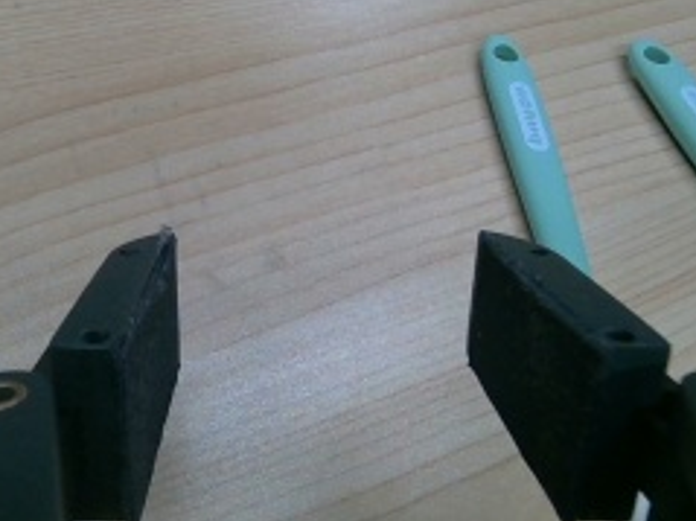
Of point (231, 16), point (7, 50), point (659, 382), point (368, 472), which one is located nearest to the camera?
point (659, 382)

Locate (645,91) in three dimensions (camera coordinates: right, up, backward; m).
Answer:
(0.091, 0.053, -0.209)

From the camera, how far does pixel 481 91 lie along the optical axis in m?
0.194

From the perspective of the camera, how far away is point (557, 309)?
3.22 inches

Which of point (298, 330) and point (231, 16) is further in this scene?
point (231, 16)

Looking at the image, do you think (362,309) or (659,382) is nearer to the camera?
(659,382)

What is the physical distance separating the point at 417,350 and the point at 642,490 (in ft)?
0.249

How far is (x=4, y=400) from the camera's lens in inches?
2.48

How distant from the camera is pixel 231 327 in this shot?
0.143m

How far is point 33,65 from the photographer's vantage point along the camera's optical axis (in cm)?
16.1

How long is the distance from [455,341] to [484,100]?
7.7 cm

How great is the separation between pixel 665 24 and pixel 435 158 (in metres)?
0.108

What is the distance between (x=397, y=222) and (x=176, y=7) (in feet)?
0.305

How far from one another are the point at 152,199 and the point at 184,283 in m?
0.024

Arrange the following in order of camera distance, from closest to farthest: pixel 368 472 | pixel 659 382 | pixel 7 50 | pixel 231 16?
pixel 659 382
pixel 368 472
pixel 7 50
pixel 231 16

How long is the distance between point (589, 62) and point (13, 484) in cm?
20.6

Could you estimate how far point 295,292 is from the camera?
5.94 inches

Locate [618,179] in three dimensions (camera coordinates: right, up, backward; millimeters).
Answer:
(76, 23, -190)

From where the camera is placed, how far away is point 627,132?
0.200 metres

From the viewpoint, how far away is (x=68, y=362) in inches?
2.64

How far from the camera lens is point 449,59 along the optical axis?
196mm

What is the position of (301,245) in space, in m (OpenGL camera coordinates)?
(-0.012, 0.004, -0.157)
